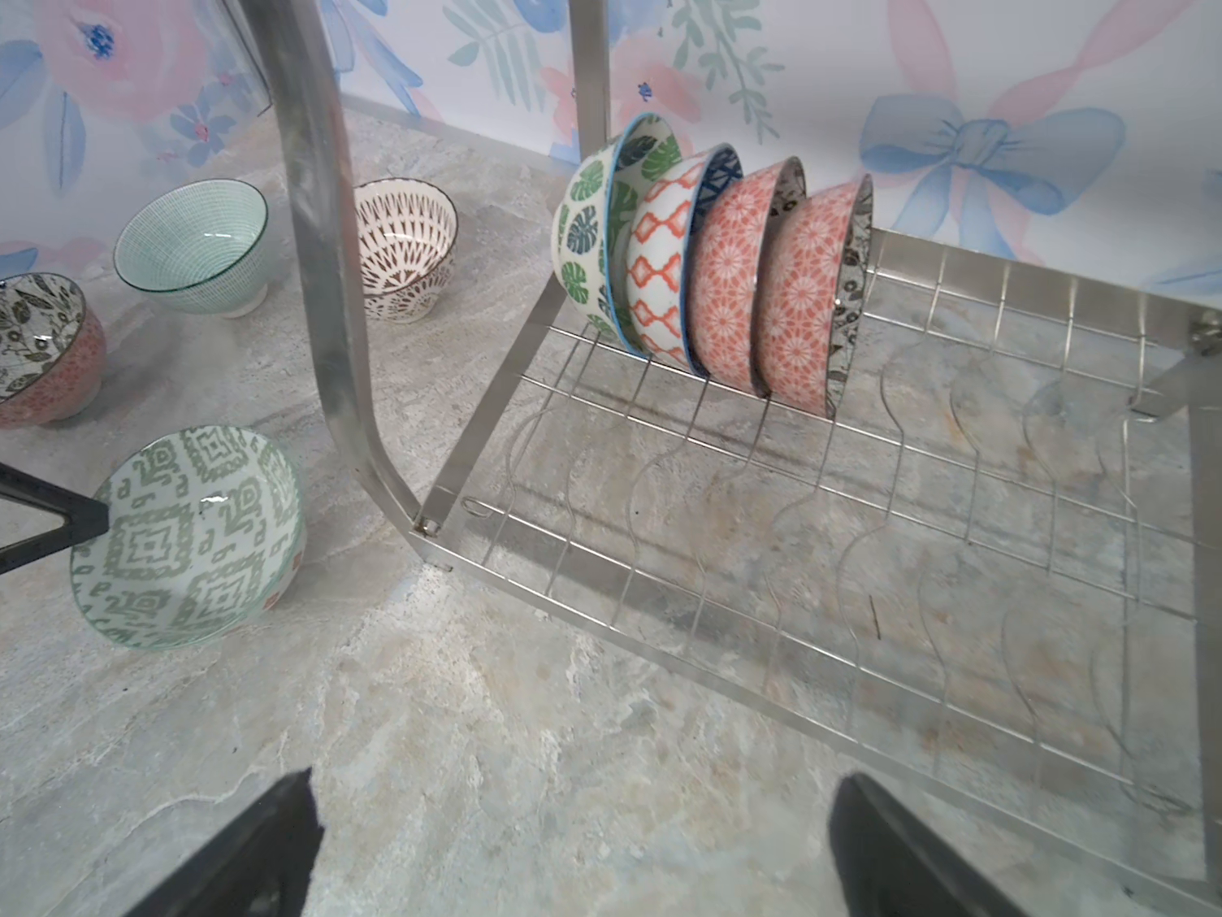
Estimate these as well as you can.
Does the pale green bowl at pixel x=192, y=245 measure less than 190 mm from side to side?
yes
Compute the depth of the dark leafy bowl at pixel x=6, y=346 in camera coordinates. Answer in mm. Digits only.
414
